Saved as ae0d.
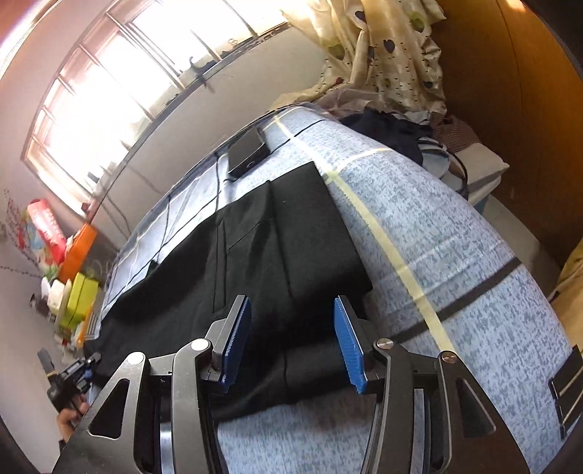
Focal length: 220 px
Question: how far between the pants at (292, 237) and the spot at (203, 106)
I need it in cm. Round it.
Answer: 64 cm

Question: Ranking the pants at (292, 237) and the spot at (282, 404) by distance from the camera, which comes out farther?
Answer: The pants at (292, 237)

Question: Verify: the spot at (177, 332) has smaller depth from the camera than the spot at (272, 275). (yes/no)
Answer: No

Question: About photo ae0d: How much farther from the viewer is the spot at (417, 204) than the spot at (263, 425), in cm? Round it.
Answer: 3 cm

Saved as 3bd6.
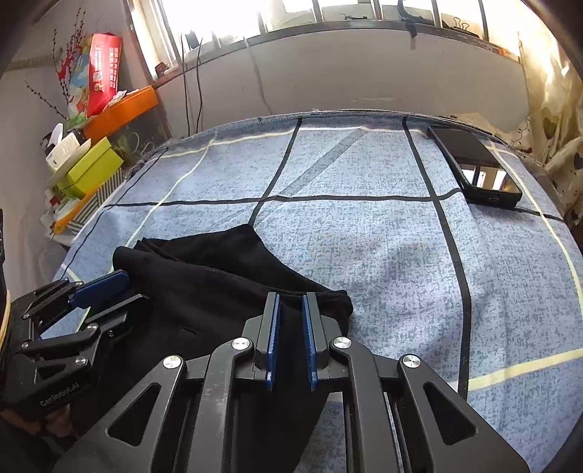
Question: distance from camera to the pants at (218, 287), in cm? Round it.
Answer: 13 cm

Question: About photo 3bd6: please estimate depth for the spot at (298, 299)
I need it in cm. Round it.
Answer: 12 cm

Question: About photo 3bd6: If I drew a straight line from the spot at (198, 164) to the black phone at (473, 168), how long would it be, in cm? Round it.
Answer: 38 cm

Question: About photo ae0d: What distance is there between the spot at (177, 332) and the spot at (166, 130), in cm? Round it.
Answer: 66 cm

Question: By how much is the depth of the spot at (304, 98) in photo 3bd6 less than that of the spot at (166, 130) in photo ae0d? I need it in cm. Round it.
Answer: 10 cm

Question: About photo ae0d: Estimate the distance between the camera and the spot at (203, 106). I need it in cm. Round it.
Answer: 56 cm

